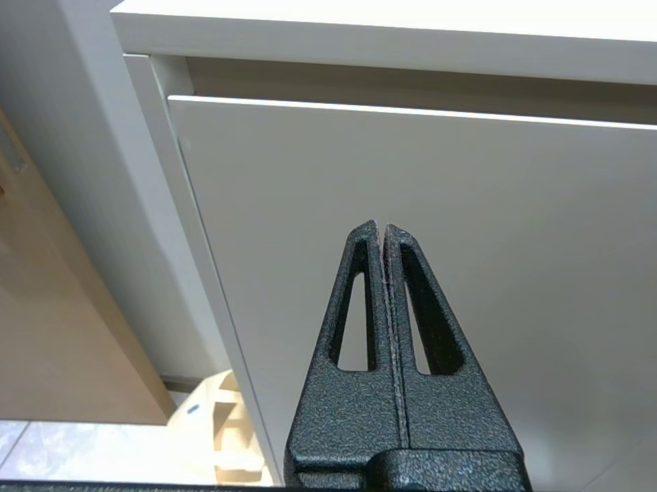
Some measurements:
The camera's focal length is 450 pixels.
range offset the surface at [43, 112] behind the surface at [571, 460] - 5.5 inches
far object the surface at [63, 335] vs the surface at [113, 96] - the surface at [63, 335]
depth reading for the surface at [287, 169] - 13.3 inches
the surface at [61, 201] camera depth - 31.2 inches
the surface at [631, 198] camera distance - 12.8 inches
